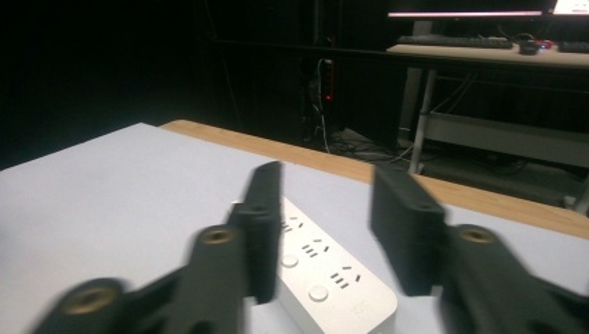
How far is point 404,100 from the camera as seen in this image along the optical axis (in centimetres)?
199.7

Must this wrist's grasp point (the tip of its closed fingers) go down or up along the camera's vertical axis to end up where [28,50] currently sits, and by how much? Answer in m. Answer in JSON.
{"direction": "up", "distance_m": 0.306}

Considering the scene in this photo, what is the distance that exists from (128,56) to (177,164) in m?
0.80

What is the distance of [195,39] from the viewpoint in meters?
1.44

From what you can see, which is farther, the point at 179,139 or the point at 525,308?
the point at 179,139

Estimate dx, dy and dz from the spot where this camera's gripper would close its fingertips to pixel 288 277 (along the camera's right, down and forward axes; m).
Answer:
(-0.014, 0.087, 0.142)

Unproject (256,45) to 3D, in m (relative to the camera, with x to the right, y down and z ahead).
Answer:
(-0.164, -0.526, 1.306)

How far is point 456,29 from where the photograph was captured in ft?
4.54

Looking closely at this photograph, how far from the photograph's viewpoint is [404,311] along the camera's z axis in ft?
0.85

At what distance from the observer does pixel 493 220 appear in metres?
0.37

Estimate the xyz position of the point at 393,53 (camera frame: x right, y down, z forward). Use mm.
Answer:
(349, -395, 1052)

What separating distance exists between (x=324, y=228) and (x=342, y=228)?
2.1cm

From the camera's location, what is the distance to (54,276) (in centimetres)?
29.3

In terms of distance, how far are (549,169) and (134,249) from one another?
2.31 m

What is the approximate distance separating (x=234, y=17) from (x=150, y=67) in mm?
571

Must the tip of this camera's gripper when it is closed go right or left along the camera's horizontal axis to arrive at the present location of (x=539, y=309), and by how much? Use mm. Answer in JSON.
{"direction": "right", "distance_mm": 31}

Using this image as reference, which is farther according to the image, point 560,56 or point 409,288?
point 560,56

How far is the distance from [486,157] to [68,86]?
6.965 feet

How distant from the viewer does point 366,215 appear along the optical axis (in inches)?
14.91

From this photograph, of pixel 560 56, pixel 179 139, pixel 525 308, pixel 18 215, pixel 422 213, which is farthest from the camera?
pixel 560 56

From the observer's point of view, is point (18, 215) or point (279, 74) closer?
point (18, 215)

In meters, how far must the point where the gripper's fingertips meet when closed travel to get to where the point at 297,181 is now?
0.34

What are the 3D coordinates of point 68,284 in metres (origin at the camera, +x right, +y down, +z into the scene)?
(-0.214, 0.112, 0.284)

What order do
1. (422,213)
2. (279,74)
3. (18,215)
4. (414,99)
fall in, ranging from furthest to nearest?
1. (414,99)
2. (279,74)
3. (18,215)
4. (422,213)

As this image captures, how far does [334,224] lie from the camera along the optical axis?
0.36 m

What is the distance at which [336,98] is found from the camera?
2.23 metres

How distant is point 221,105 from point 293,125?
0.46m
